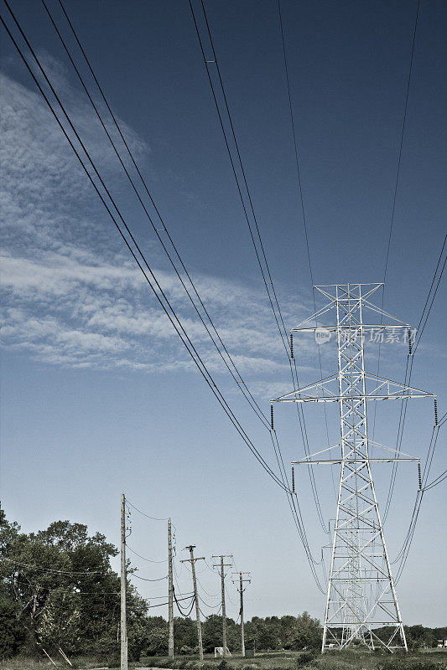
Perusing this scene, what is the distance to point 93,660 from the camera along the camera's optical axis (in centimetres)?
6644

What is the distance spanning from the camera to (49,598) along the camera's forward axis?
219ft

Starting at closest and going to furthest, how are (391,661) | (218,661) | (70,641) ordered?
1. (391,661)
2. (218,661)
3. (70,641)

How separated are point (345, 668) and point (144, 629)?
46.6 meters

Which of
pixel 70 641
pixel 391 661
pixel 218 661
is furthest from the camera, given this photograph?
pixel 70 641

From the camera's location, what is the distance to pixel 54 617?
66.1 metres

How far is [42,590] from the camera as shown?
67812 millimetres

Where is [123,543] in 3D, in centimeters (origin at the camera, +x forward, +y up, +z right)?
(3706, -1051, -501)

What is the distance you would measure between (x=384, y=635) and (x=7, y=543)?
35.8 metres

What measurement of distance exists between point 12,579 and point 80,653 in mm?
10596

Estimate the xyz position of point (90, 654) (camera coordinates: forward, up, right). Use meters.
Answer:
(70.56, -30.60, -12.76)

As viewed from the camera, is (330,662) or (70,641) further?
(70,641)

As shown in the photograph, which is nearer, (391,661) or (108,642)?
(391,661)

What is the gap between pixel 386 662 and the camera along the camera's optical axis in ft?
105

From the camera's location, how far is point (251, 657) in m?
75.2

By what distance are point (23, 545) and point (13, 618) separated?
25.7ft

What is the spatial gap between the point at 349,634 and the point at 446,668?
300 inches

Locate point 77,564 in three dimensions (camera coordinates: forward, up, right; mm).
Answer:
(74000, -23010, -14639)

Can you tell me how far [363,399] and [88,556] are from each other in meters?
48.0

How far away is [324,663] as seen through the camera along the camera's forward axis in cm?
3366

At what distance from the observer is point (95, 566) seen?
7506 centimetres

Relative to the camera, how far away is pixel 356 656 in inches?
1369

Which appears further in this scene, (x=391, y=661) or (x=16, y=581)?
(x=16, y=581)
